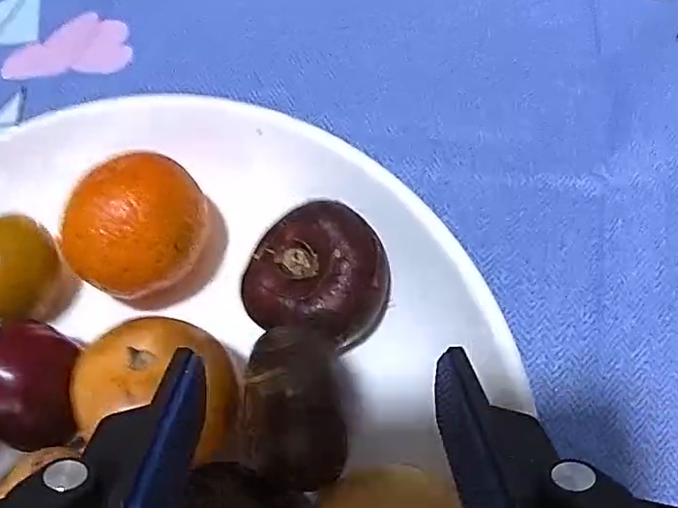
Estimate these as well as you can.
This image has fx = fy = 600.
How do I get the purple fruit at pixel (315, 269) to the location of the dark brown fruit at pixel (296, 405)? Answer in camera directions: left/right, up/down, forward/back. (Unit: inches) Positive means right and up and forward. [-0.2, -1.0, -1.4]
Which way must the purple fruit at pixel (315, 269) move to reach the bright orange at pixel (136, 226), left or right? left
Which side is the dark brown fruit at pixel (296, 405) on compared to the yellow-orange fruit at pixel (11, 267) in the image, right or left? right
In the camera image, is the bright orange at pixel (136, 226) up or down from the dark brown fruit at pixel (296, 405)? up
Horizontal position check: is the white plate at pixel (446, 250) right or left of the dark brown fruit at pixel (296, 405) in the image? right
